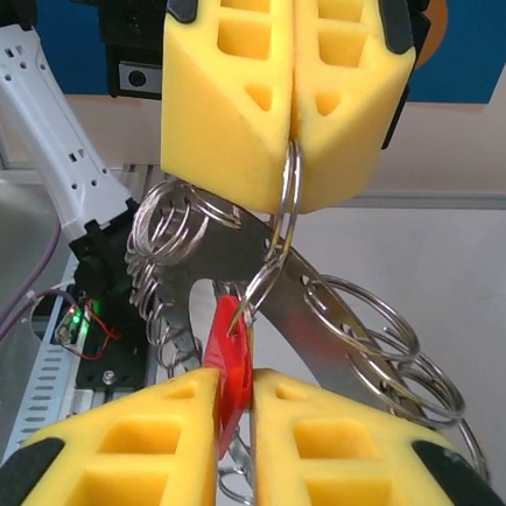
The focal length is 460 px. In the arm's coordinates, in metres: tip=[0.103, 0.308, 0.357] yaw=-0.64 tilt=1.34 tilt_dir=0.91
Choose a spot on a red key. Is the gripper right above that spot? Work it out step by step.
Red key: at (230, 355)
Going straight down, the gripper lands at: (236, 390)
Offset right in the picture ≈ -0.002 m
Offset up in the picture ≈ 0.005 m
Picture right, in the arm's axes = (cos(yaw), sin(yaw)) = (cos(-0.64), sin(-0.64)) = (0.802, -0.597)
Picture up, in the arm's axes = (-sin(yaw), cos(yaw)) = (0.597, 0.802)
Move = offset right × picture right + offset up × picture up = -0.002 × (0.802, -0.597) + 0.005 × (0.597, 0.802) = (0.001, 0.005) m
Goal = tip + move = (0.103, 0.308) + (0.001, 0.005) = (0.104, 0.313) m
Distance to move = √(0.001² + 0.005²) = 0.005 m
Lined up (within 0.02 m)? 0.005 < 0.02, so yes
